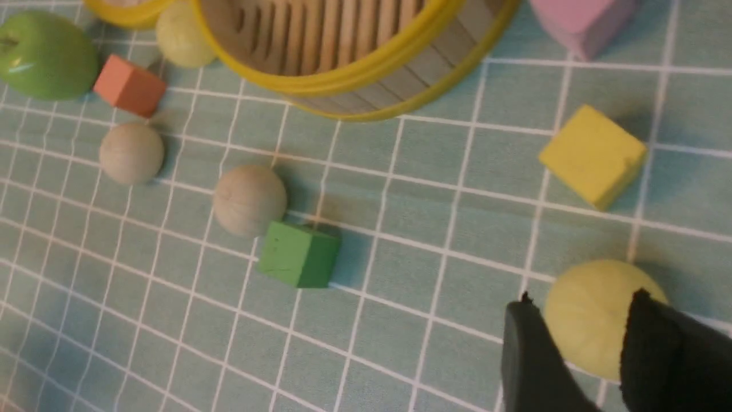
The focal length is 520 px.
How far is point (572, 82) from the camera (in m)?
0.283
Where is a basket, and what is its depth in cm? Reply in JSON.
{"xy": [349, 47], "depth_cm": 32.0}
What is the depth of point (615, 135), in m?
0.239
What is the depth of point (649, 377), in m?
0.107
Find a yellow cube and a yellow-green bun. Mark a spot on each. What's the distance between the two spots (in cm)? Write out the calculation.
Yellow cube: at (593, 155), depth ~ 24.2 cm
Yellow-green bun: at (591, 293), depth ~ 23.7 cm
Offset across the image ~ 6.4 cm
Depth offset = 24.2 - 23.7 = 0.5 cm
Straight-line distance = sqrt(offset across the image**2 + depth offset**2) = sqrt(6.4**2 + 0.5**2) = 6.4 cm
